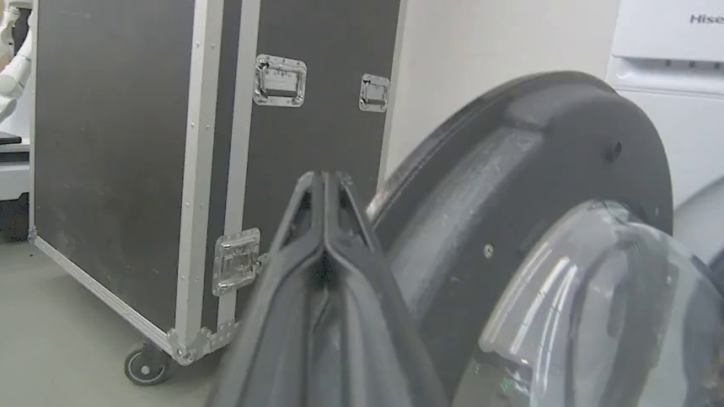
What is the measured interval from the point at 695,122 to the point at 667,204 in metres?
0.174

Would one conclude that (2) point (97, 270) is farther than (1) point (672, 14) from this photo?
Yes

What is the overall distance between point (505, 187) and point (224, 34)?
653 mm

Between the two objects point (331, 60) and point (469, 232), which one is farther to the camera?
point (331, 60)

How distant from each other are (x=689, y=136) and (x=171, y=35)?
80.7cm

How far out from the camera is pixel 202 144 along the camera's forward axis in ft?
2.393

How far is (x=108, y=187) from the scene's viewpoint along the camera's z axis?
0.923 meters

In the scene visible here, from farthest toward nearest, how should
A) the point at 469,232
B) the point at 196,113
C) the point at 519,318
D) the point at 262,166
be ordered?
the point at 262,166 > the point at 196,113 > the point at 519,318 > the point at 469,232

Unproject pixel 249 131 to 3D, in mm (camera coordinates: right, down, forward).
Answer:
(-229, -146, 814)

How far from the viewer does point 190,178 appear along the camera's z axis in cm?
74.0

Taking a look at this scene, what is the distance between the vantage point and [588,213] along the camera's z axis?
0.282m

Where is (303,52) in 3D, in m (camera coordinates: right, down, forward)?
(-0.129, -0.337, 0.888)

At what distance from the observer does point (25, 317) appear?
3.670ft

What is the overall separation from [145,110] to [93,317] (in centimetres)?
72.5

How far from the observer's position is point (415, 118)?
4.257ft

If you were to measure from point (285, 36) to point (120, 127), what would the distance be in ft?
1.379

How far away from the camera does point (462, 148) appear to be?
0.223m

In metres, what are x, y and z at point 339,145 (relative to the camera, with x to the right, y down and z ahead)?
(-0.059, -0.154, 1.088)

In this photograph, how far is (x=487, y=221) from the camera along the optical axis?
21.5 cm

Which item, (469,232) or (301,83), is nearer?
(469,232)

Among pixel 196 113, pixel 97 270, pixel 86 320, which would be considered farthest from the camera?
pixel 86 320

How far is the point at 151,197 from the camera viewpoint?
2.701 feet

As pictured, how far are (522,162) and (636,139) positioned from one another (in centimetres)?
15.0
